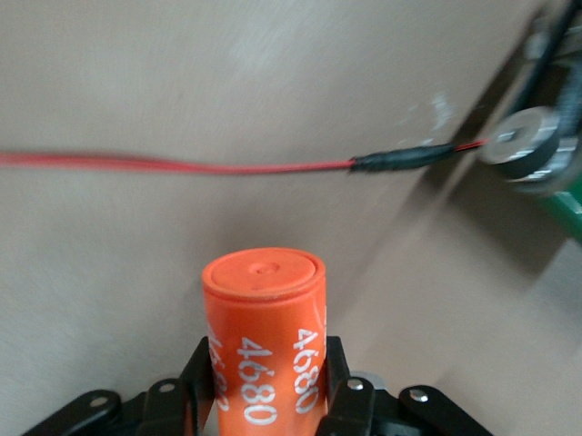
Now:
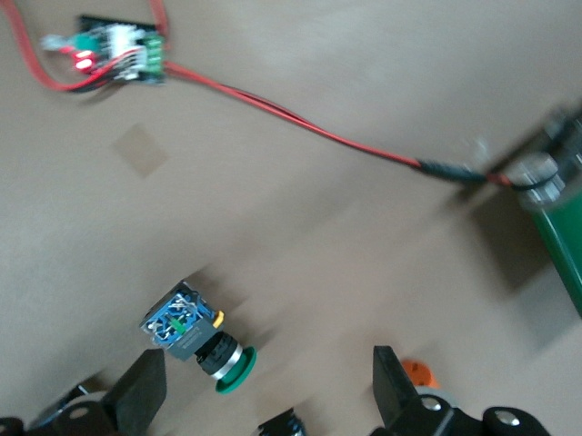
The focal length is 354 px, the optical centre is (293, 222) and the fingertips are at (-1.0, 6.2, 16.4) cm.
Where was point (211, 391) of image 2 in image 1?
out of view
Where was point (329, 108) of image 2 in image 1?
[197, 132]
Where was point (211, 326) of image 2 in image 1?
out of view
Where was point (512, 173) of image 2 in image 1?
[491, 145]
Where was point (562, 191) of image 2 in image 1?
[575, 151]
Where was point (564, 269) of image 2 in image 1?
out of view
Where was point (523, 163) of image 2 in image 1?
[505, 124]
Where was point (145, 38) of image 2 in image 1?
out of view
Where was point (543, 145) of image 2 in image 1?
[531, 72]
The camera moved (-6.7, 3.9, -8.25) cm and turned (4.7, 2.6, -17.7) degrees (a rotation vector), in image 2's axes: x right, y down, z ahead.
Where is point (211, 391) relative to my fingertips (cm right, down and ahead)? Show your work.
Same point in image 1: out of view, so can't triangulate
Depth by eye ≈ 27.2 cm
Right of the camera ≈ -6.4 cm
Down from the camera ≈ 13.1 cm
From the fingertips = (right, down, depth) - fingertips = (-6.4, 13.1, 27.2) - (-1.0, 6.2, 16.4) = (-5.4, 6.9, 10.8) cm
Would closing now pinch that exact spot? no
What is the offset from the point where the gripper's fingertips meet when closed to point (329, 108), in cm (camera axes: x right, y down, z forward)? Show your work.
Same point in image 1: (197, 132)
Lens distortion: small
Without the rotation = (197, 132) rotated by (-4.7, -2.6, 17.7) degrees = (209, 134)
Disparity in x = 209 - 329 = -120 px
Pixels from centre = 209 - 293 = -84 px
Depth = (focal length × move right - pixels from centre × move ahead) / disparity = (354 × (-6.7) - (-84) × (-8.25)) / (-120) = (-2371.8 - 693) / (-120) = -3064.8 / (-120) = 25.5 cm
Right of the camera = (x - centre x) × depth / focal length = (329 - 293) × 25.5 / 354 = 2.6 cm
Down from the camera = (y - centre y) × depth / focal length = (108 - 222) × 25.5 / 354 = -8.2 cm
From the fingertips = (right, down, depth) - fingertips = (2.6, -8.2, 25.5) - (-1.0, 6.2, 16.4) = (3.6, -14.4, 9.1) cm
Would closing now pinch that exact spot? no
